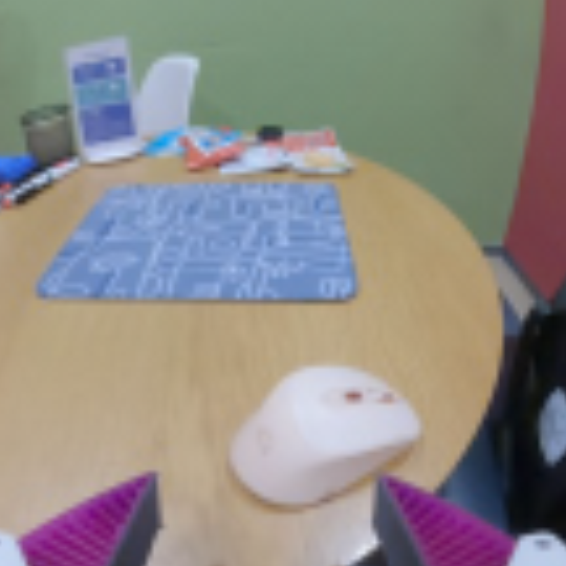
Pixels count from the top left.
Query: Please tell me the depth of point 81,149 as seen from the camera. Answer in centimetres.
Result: 68.6 centimetres from the camera.
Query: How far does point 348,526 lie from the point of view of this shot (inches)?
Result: Around 8.7 inches.
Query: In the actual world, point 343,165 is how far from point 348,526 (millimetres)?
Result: Roughly 517 millimetres.
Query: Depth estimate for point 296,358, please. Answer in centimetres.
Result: Point 296,358 sits about 32.8 centimetres away.
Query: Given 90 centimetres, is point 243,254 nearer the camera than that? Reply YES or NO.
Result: YES
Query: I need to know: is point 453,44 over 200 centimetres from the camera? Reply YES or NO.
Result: NO
